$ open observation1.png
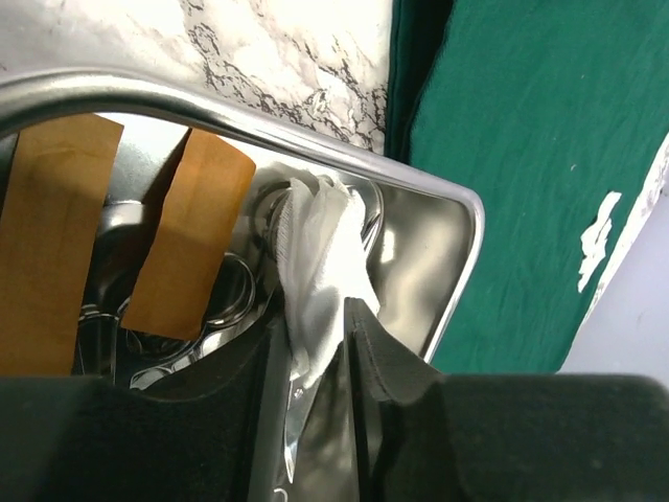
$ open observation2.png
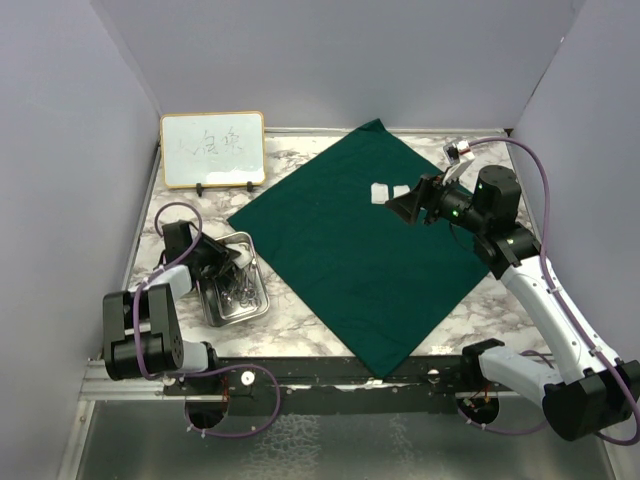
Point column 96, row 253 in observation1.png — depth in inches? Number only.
4.0

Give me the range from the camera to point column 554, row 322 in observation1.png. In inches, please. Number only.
22.0

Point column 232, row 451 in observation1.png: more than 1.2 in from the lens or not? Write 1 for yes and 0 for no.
1

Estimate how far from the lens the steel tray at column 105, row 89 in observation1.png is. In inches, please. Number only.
2.2

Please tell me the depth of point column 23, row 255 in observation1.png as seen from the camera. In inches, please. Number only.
3.4

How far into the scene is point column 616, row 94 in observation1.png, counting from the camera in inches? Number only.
12.8

